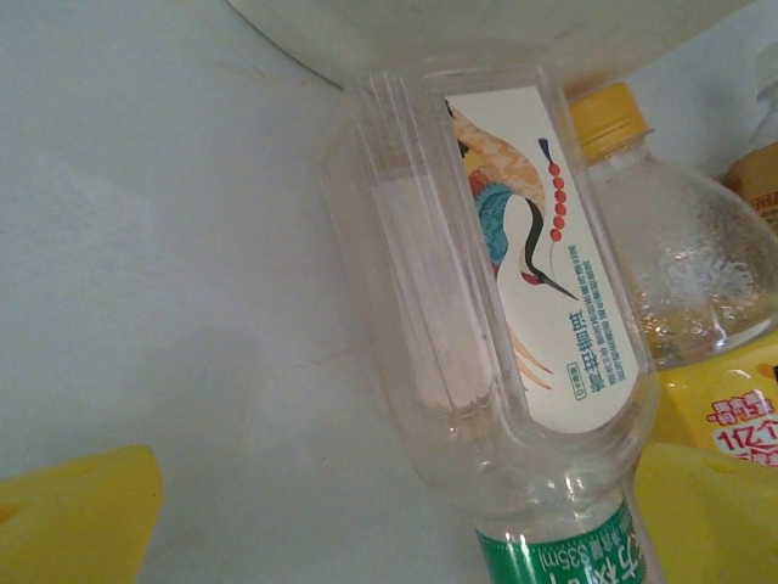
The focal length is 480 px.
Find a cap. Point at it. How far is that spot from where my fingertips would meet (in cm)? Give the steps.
Where the fingertips would meet: at (397, 469), depth ~ 9.4 cm
Cap: at (609, 116), depth ~ 14.1 cm
Forward = object depth - fingertip depth = 14.1 - 9.4 = 4.7 cm
Right of the fingertips ~ 6.4 cm
Down from the fingertips ~ -8.7 cm
Straight-line distance = sqrt(forward**2 + right**2 + down**2) = sqrt(4.7**2 + 6.4**2 + (-8.7)**2) = 11.8 cm
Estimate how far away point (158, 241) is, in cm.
12.9
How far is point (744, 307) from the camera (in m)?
0.13
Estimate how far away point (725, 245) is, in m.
0.14
